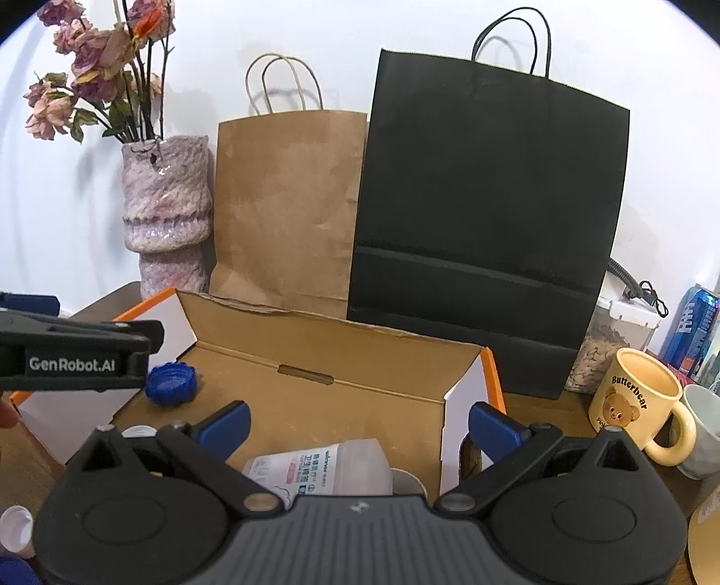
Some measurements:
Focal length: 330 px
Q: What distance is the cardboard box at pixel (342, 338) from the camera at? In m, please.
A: 0.306 metres
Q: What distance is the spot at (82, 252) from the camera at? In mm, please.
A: 554 millimetres
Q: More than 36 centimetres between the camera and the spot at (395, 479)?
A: nope
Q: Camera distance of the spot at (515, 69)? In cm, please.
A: 28.4 centimetres
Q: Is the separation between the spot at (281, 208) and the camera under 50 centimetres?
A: yep
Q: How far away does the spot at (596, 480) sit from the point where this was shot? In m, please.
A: 0.054 metres
